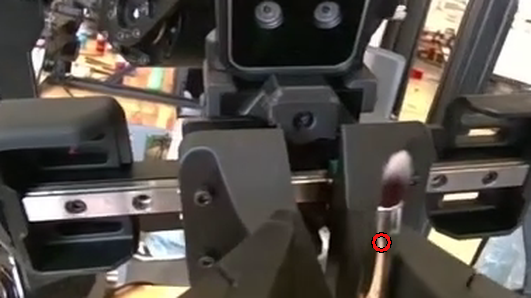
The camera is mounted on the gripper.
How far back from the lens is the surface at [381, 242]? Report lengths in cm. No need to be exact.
About 9 cm
